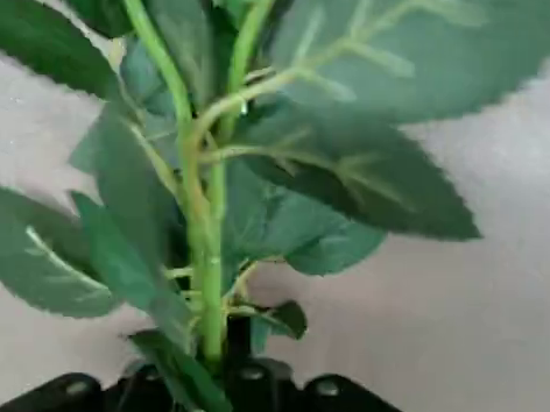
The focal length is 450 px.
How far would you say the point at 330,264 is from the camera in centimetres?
14.7

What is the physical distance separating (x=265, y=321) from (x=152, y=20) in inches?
3.97

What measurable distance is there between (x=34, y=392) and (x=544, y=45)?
0.128 m

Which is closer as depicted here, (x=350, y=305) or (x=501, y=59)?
(x=501, y=59)

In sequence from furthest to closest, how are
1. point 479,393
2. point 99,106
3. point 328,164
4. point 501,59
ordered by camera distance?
point 479,393, point 99,106, point 328,164, point 501,59

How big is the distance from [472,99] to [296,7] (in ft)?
0.137

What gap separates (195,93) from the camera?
11.1cm

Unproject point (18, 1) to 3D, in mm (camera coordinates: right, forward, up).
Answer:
(-63, 104, 50)

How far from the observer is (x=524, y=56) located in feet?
0.286

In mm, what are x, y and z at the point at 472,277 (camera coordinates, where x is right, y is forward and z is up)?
(75, 179, -27)

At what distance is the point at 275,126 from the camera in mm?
110

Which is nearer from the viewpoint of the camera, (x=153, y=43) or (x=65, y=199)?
(x=153, y=43)

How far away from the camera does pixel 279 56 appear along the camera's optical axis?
0.341ft

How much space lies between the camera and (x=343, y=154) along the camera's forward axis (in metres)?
0.108

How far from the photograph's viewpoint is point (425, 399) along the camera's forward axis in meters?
0.185

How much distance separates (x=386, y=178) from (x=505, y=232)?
3.70 inches

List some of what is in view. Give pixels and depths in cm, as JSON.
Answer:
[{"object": "leaves", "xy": [136, 251], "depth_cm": 11.9}]

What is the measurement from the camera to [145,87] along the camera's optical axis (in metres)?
0.119
